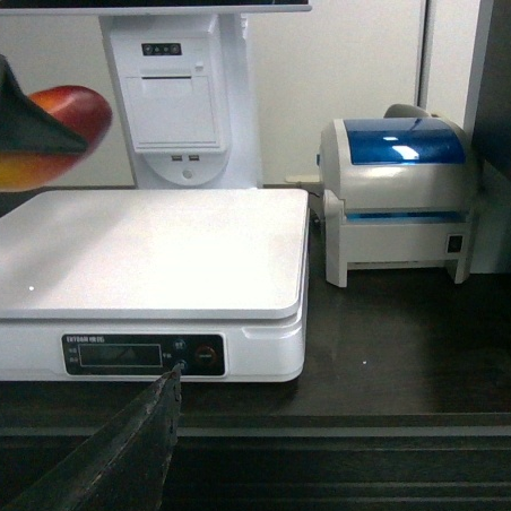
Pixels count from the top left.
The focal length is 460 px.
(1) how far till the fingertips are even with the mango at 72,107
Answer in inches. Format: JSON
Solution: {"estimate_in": 11.1}
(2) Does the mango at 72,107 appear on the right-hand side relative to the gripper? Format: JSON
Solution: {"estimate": false}
